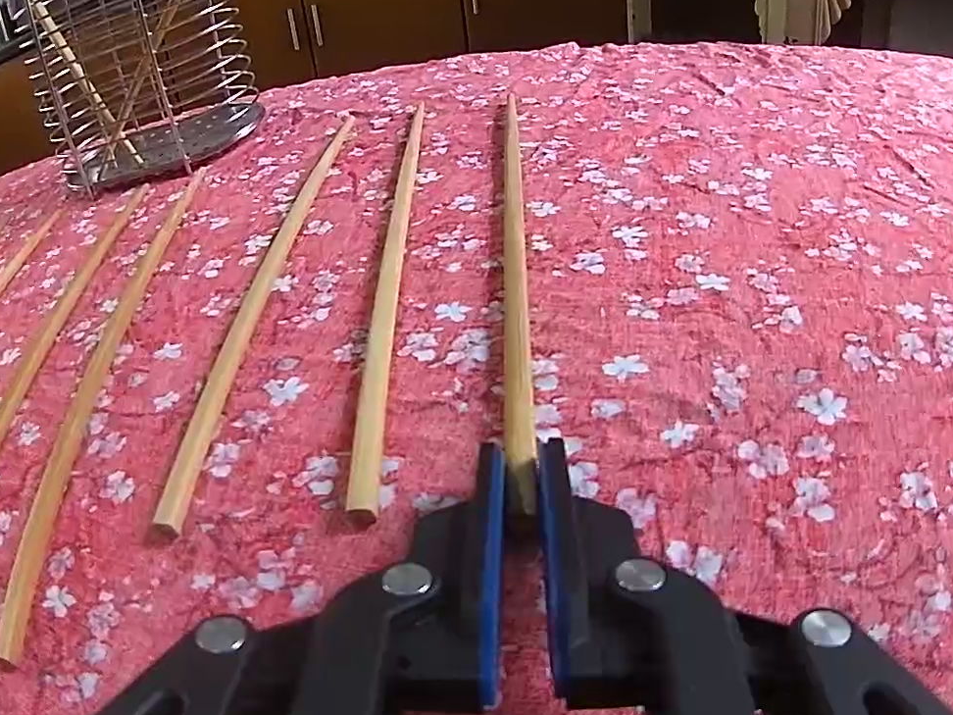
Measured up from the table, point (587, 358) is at 0cm.
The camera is 11cm above the table.
